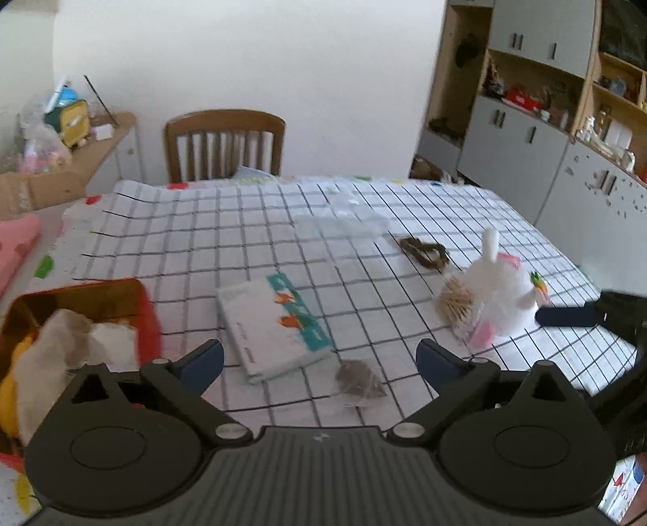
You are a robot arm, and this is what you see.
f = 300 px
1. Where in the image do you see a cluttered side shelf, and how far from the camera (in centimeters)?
<93, 150>, 63 cm
